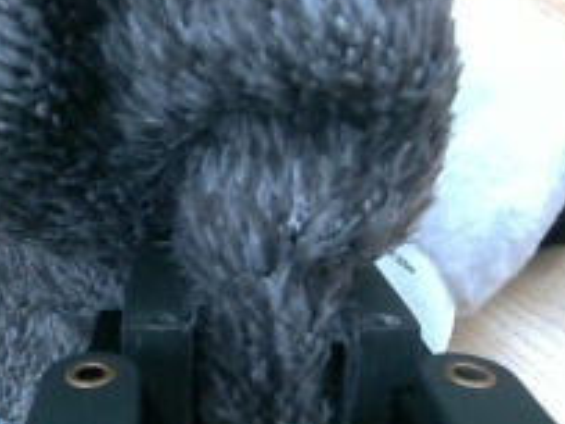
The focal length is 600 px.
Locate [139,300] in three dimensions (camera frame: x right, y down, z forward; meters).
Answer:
(-0.019, 0.012, 0.078)

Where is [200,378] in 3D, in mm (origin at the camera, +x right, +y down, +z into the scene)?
(-11, 23, 80)

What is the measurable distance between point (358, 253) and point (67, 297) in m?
0.06

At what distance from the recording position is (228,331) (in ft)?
0.26

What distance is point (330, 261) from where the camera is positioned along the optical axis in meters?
0.08

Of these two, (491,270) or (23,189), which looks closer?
(23,189)

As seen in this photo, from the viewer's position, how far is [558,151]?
0.569 ft

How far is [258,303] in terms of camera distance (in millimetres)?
77

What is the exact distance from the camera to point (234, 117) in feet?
0.26

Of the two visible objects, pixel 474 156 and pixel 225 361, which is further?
pixel 474 156

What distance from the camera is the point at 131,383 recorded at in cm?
6.6

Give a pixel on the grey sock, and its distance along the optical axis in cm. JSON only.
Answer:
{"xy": [261, 189], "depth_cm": 7.9}

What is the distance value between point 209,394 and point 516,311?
161 mm

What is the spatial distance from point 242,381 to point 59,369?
0.02 m

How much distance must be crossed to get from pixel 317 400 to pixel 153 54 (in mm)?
49

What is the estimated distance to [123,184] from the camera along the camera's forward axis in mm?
89

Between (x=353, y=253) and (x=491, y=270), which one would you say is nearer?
(x=353, y=253)

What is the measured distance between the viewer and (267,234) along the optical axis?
78 mm
